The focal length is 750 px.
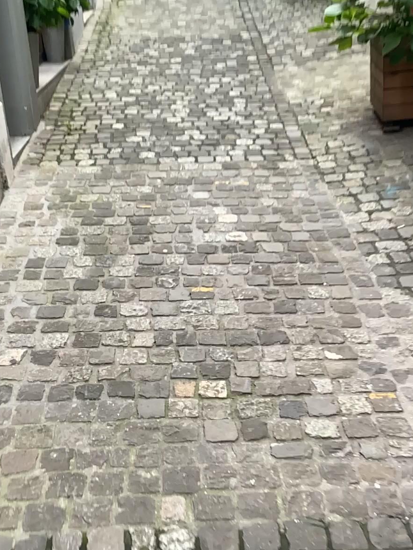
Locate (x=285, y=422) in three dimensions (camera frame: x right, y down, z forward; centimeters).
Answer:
(23, 43, 221)

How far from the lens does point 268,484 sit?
199 cm

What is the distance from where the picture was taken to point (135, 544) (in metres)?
1.81

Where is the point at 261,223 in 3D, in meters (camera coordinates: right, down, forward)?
(0.25, -0.24, 3.44)

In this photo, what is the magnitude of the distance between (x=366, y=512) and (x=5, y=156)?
286cm

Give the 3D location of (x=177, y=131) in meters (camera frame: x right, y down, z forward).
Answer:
(-0.18, -0.89, 4.62)

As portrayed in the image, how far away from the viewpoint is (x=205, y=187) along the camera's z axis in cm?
382

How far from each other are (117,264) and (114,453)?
112cm

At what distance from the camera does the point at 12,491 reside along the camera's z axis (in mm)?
1960

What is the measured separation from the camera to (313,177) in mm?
3924

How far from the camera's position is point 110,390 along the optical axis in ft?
7.70

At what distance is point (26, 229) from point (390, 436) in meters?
1.94

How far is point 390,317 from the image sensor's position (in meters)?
2.71

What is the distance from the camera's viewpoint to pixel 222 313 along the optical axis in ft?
8.98

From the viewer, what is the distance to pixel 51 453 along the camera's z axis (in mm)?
2094
